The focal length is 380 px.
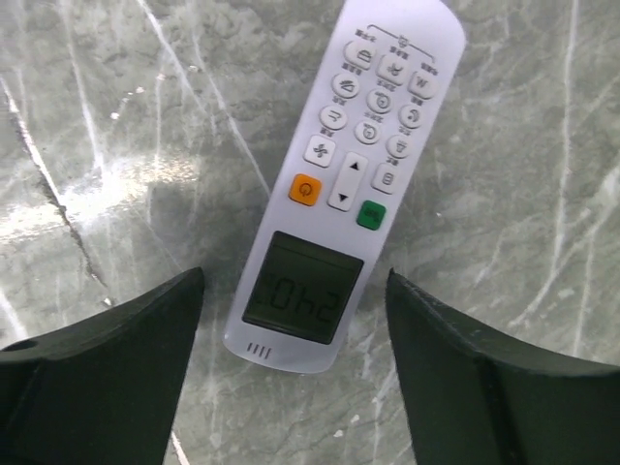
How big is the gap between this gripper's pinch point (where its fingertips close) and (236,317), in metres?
0.03

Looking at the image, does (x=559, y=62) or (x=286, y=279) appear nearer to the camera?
(x=286, y=279)

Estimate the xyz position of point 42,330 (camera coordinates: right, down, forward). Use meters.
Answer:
(-0.104, 0.038, 0.147)

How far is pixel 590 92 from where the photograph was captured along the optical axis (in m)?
0.17

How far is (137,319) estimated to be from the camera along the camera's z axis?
0.09 m

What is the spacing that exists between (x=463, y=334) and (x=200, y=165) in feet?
0.36

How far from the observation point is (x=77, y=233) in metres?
0.14

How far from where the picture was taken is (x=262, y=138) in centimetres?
14.7

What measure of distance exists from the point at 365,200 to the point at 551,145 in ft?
0.33

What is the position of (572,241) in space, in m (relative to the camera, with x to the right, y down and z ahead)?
(0.128, 0.003, 0.182)

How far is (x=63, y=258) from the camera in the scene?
5.61 inches

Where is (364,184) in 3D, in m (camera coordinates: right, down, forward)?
(0.020, -0.018, 0.136)

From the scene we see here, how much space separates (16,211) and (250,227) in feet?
0.28

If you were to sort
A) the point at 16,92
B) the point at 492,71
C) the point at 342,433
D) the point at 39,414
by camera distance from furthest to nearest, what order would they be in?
1. the point at 342,433
2. the point at 492,71
3. the point at 16,92
4. the point at 39,414

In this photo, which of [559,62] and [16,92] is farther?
[559,62]

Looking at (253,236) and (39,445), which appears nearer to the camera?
(39,445)

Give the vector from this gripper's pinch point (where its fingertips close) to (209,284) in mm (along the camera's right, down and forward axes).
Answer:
(-34, 2, 5)

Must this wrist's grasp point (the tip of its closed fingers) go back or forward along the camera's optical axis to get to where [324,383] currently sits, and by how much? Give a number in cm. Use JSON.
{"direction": "forward", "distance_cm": 2.4}

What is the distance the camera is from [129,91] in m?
0.14

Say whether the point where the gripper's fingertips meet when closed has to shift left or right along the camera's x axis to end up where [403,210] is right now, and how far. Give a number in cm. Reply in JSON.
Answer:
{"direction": "right", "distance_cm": 4.7}

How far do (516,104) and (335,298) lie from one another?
0.12 meters

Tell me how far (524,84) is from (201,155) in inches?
5.47

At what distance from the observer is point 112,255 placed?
0.15 m

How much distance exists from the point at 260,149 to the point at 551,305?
0.16 metres

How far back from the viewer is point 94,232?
0.468 ft

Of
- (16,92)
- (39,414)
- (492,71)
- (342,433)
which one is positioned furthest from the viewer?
(342,433)

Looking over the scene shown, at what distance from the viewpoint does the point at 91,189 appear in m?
0.14
